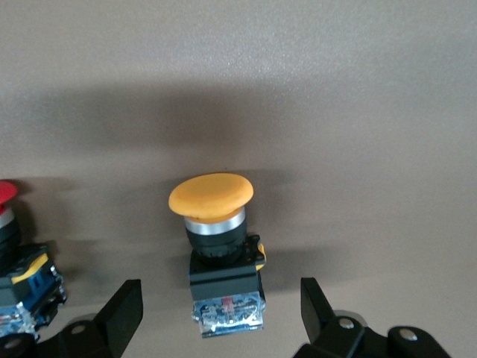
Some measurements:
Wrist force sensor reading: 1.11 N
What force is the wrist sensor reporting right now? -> 1.11 N
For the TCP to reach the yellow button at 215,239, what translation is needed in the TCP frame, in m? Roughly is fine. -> 0.00 left, 0.03 up, 0.02 back
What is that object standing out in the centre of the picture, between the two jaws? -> A mushroom-head push button
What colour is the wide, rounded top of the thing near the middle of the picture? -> The rounded top is a yellow-orange colour.
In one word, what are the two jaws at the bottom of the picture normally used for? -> Gripping
